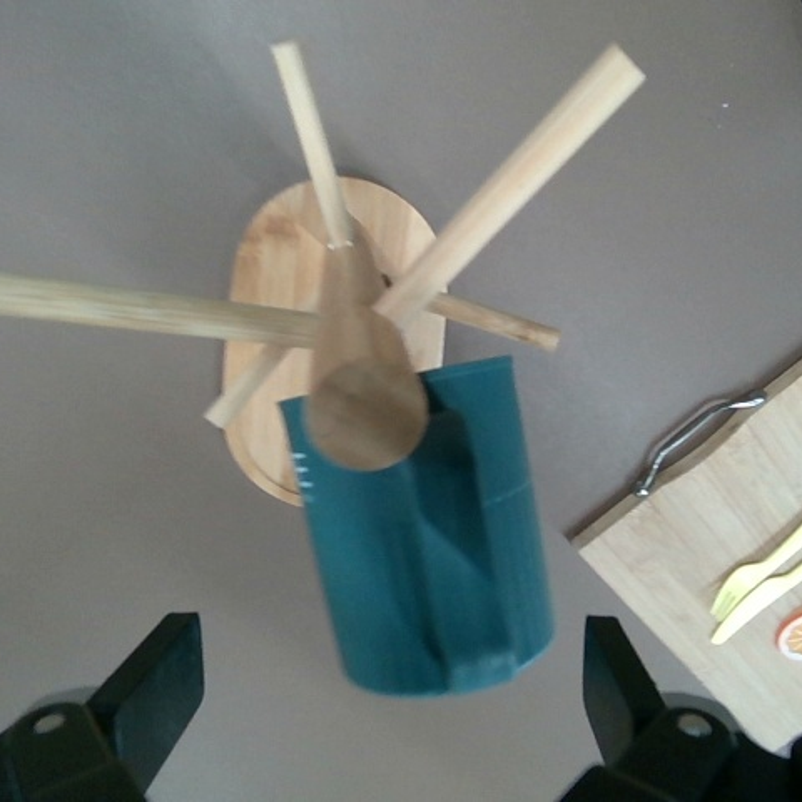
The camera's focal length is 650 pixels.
From the hand camera's perspective, the cup seen at (420, 520) is offset from the gripper centerline by three centimetres up.
Measured from the camera, the cup seen at (420, 520) is seventeen centimetres away.
